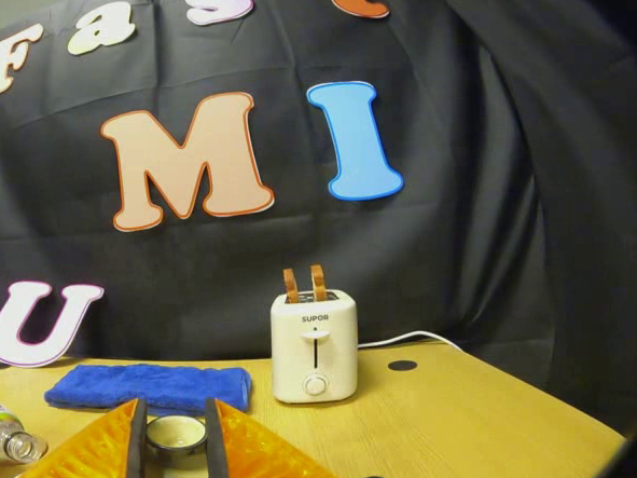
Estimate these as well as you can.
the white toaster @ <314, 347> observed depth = 444 millimeters
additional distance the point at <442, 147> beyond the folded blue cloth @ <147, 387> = 315 millimeters
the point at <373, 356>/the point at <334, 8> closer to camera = the point at <373, 356>
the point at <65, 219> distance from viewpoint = 679 millimeters
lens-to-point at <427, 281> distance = 717 millimeters
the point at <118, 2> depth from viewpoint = 780 millimeters
